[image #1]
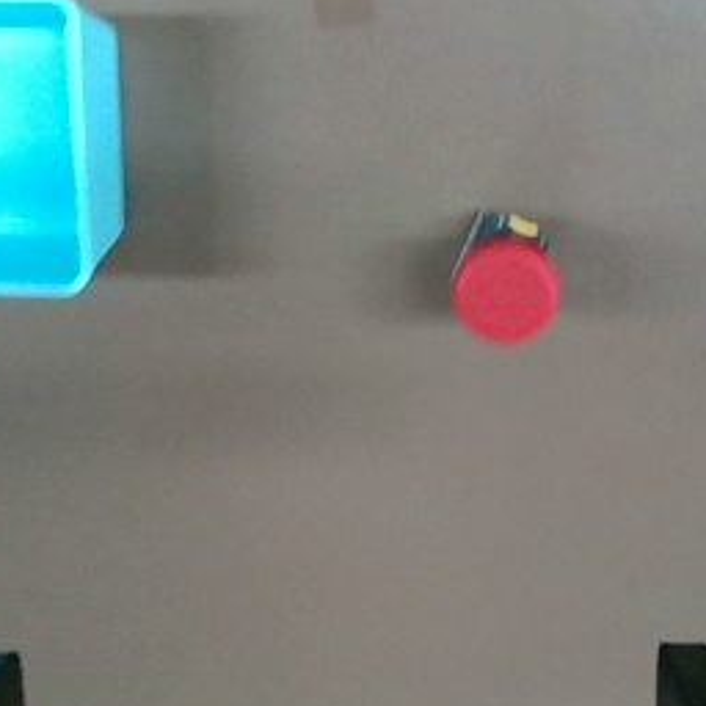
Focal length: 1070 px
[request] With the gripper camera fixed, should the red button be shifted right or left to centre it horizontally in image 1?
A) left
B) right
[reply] A)
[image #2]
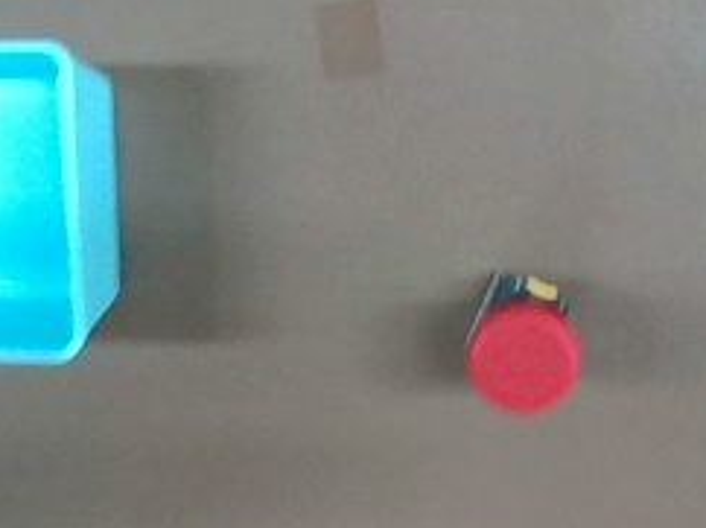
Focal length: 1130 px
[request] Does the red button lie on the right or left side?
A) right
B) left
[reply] A)
